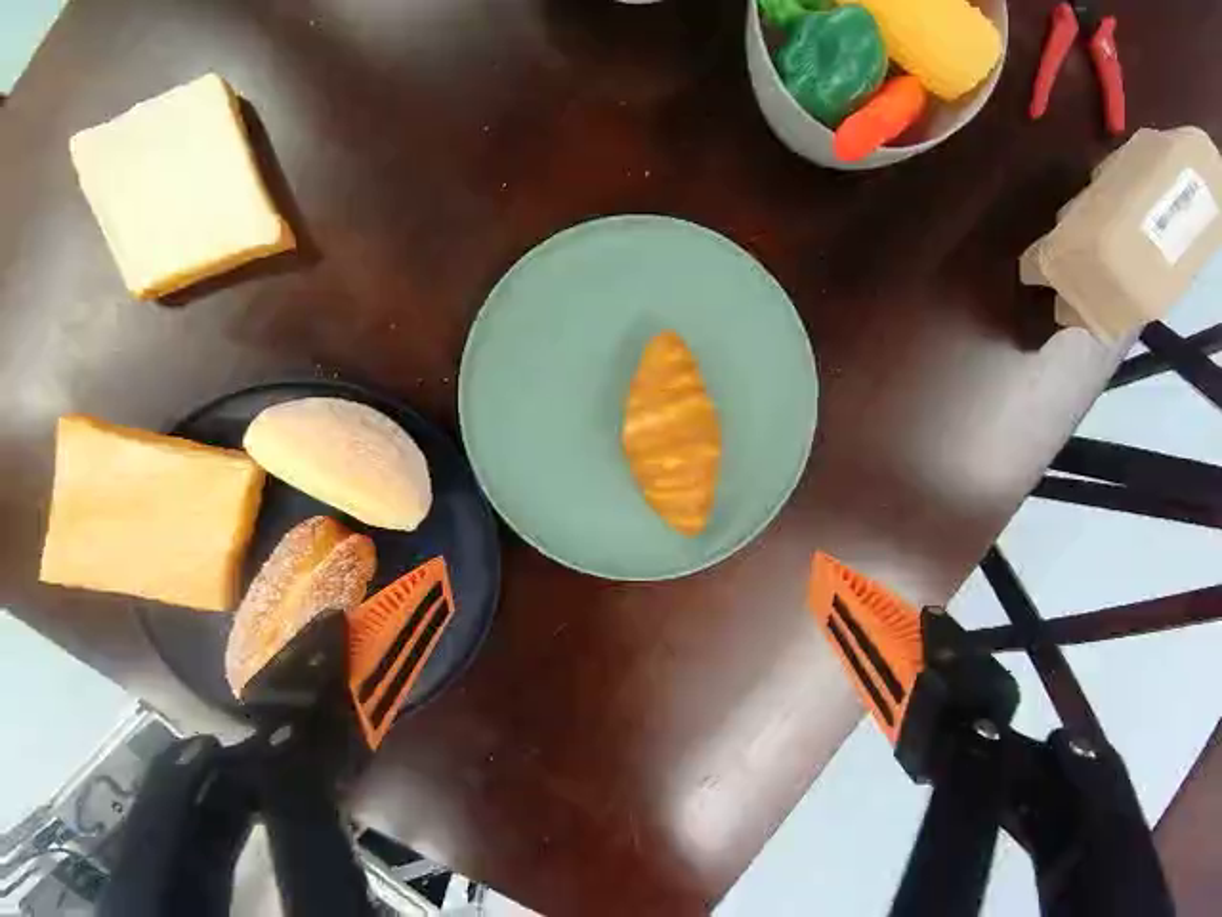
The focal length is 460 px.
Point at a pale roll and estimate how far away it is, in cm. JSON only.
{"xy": [346, 461], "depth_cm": 27.2}
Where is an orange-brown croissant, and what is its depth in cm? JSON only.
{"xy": [669, 432], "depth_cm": 30.8}
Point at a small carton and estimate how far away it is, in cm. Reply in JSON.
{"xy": [1127, 234], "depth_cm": 27.7}
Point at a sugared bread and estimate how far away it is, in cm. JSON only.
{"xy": [296, 591], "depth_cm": 27.9}
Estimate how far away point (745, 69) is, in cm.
31.9
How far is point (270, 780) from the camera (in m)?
0.093
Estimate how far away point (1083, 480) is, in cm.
47.9
